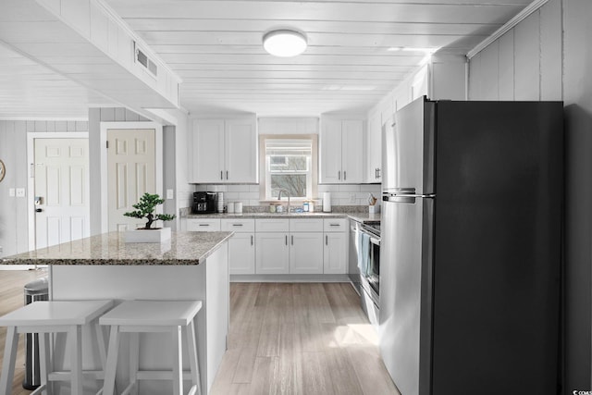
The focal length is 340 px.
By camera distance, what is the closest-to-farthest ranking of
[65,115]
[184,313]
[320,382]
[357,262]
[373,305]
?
1. [184,313]
2. [320,382]
3. [373,305]
4. [357,262]
5. [65,115]

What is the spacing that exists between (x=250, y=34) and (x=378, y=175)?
2.53m

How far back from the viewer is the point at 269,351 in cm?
263

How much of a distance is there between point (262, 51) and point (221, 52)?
315 millimetres

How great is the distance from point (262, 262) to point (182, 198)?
1367 mm

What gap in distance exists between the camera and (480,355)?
177 cm

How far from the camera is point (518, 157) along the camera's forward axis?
1.75 meters

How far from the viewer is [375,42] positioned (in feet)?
8.14

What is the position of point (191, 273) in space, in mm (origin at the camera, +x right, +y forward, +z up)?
(-600, 1971, -433)

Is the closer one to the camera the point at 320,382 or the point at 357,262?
the point at 320,382

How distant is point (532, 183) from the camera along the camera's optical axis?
68.9 inches

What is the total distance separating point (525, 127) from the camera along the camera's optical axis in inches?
68.8

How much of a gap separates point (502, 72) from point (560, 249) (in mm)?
1205

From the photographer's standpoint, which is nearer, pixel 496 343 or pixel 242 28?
pixel 496 343

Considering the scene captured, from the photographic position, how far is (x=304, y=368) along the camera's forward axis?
2.38 metres

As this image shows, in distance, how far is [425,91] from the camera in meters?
2.78

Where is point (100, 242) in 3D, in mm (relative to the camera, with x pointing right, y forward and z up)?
(-1292, 2277, -299)

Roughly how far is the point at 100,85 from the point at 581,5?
300cm

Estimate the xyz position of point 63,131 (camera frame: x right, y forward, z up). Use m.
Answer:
(-3.50, 5.19, 0.99)

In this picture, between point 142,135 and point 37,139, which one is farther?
point 37,139

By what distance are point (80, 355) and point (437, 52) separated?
3.00 metres

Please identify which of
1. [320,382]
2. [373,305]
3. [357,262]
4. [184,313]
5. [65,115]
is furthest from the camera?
[65,115]

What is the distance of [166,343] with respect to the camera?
6.49 feet
